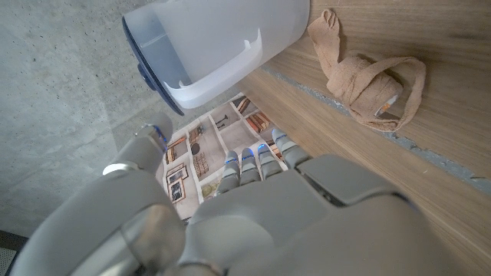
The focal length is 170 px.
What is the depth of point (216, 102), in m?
1.07
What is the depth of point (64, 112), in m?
0.80
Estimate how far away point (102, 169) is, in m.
1.02
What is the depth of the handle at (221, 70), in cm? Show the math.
Physical size: about 13.8 cm
Endpoints: (174, 98), (262, 48)
Apparent size = sqrt((262 - 174)^2 + (98 - 48)^2) = 101 px
Distance = focal length * physical size / apparent size = 170 * 13.8 / 101 = 23.2 cm
